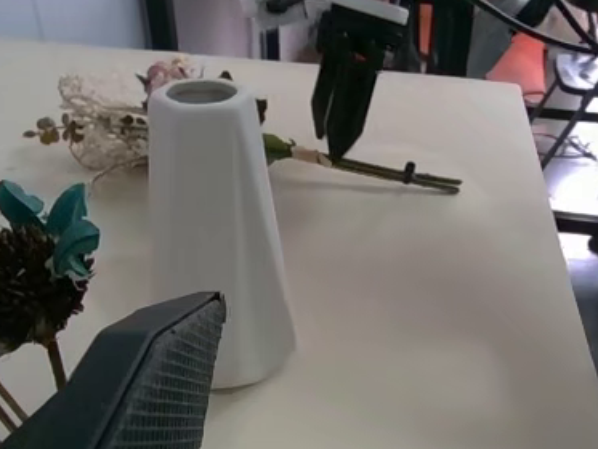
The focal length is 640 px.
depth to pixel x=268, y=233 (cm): 30
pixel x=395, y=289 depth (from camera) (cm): 40
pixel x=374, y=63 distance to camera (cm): 45
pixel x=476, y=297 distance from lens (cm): 39
